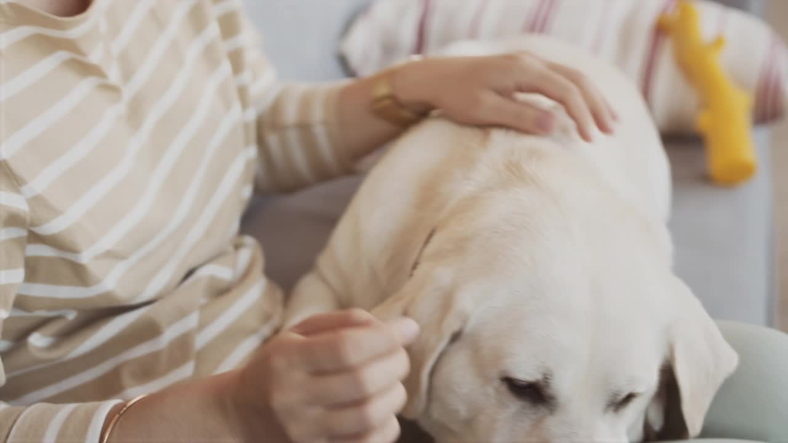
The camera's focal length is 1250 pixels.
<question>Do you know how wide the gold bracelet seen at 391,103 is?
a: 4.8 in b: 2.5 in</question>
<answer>b</answer>
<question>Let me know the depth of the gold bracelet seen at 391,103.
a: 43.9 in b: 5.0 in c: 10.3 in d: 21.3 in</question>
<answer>a</answer>
